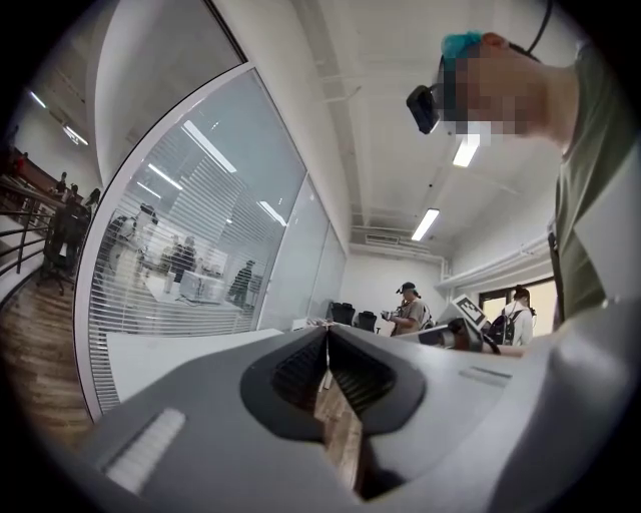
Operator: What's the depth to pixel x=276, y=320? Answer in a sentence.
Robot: In this image, the depth of pixel x=276, y=320 is roughly 1369 mm.
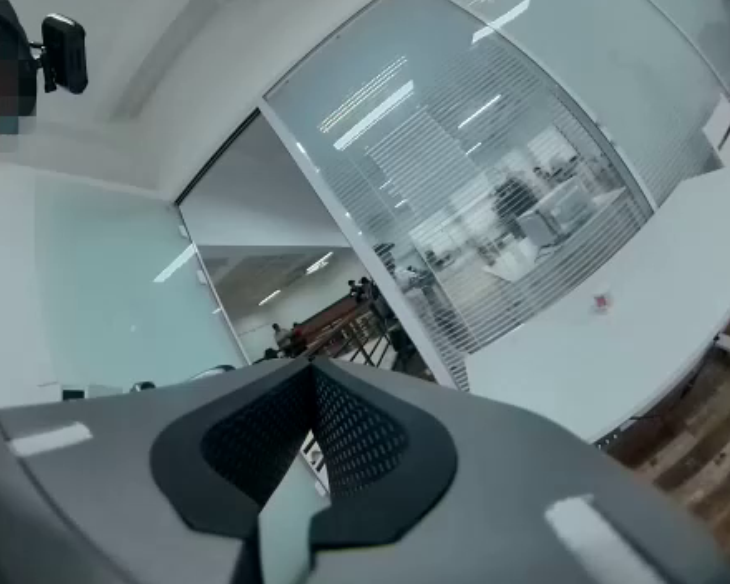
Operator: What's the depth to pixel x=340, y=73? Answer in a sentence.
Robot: In this image, the depth of pixel x=340, y=73 is roughly 918 mm.
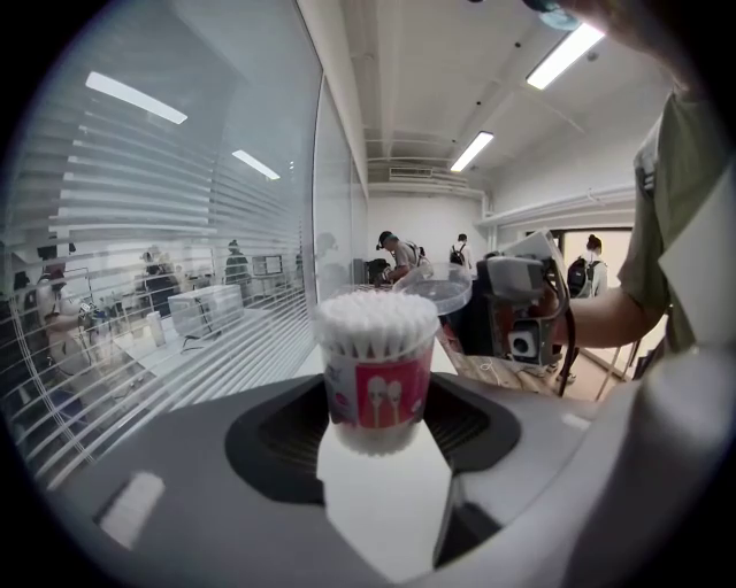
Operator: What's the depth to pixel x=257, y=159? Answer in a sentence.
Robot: In this image, the depth of pixel x=257, y=159 is roughly 380 mm.
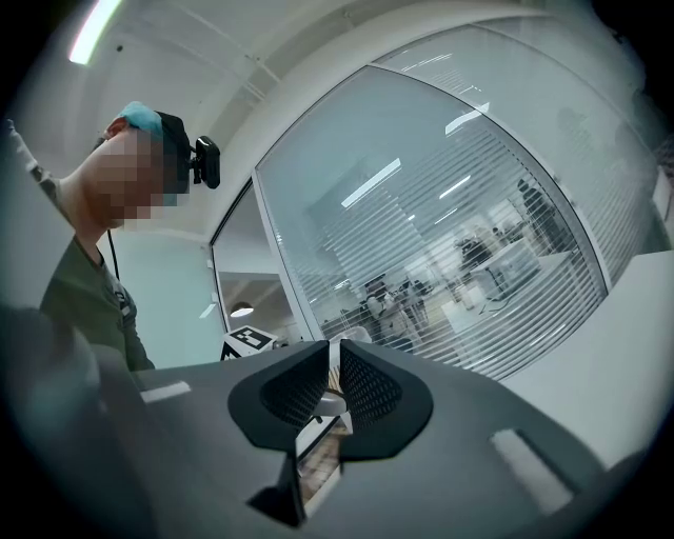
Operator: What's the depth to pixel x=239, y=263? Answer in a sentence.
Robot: In this image, the depth of pixel x=239, y=263 is roughly 1635 mm.
